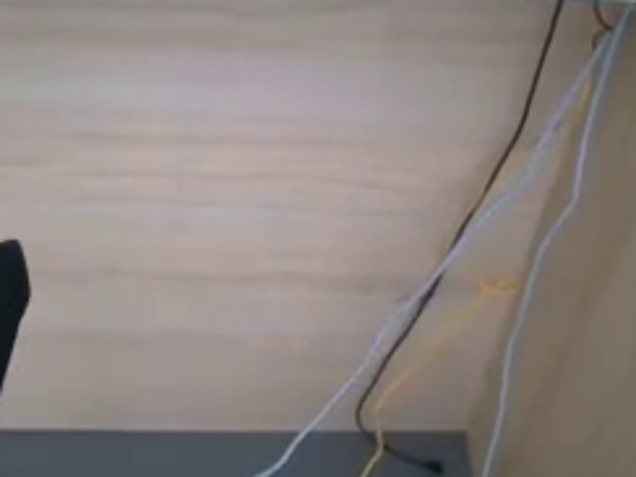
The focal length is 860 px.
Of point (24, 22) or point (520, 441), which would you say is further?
point (520, 441)

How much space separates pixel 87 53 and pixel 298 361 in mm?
502

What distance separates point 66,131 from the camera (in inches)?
34.83

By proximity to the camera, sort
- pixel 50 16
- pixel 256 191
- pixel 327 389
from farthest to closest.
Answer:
pixel 327 389
pixel 256 191
pixel 50 16

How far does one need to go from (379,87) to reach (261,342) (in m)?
0.40

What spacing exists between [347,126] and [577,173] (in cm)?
24.0

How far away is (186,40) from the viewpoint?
826mm

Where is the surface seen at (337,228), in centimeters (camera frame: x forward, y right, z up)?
(98.9, 2.2, 0.8)

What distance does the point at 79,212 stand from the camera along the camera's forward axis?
0.96 m

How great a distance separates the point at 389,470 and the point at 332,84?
0.58m

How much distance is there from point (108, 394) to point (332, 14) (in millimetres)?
633

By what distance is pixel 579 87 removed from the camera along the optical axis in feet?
2.77

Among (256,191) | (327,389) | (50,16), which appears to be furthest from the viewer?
(327,389)

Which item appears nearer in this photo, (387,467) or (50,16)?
(50,16)

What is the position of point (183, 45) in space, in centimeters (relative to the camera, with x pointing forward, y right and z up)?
(83.0, -12.9, 18.1)

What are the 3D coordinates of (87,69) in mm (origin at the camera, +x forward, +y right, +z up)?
(840, -225, 162)

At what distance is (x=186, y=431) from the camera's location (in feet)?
3.99

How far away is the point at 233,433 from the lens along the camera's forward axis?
1.21 meters

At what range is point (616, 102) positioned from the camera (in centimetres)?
81.8

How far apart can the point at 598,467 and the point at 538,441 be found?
0.479 ft

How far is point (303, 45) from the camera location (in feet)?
2.75

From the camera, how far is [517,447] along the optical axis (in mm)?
1038

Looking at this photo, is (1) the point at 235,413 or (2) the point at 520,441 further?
(1) the point at 235,413
